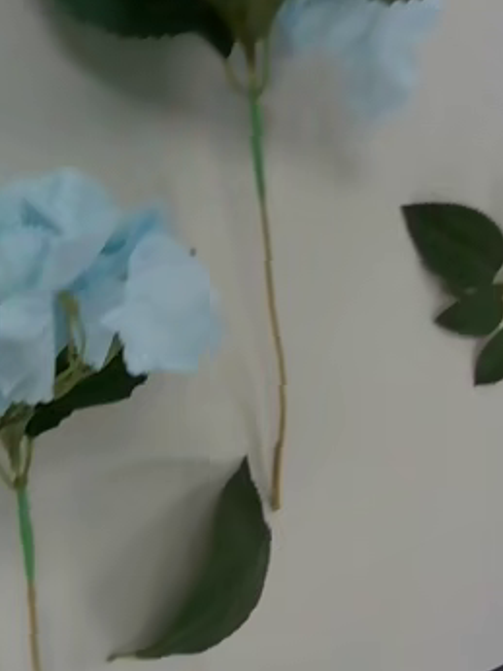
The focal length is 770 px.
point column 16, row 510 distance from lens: 312 mm
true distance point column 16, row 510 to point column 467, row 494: 289 mm
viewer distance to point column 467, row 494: 481 mm
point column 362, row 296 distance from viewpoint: 421 mm
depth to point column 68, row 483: 326 mm
